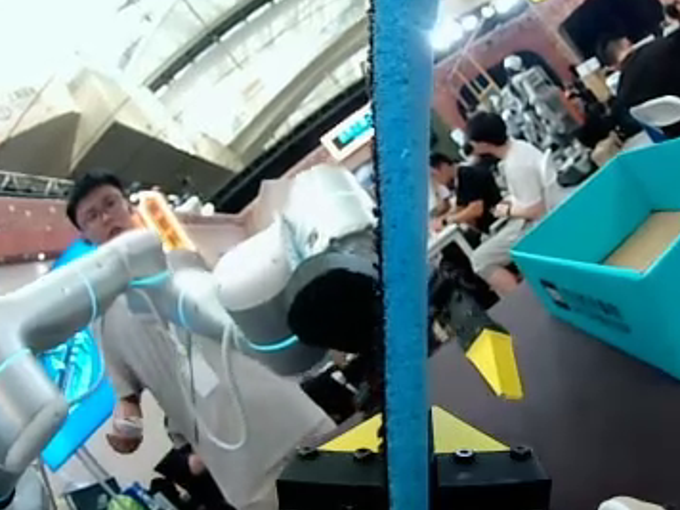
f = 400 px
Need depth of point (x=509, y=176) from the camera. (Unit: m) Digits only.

2.12

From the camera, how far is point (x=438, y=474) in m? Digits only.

0.07

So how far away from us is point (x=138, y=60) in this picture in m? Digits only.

4.64

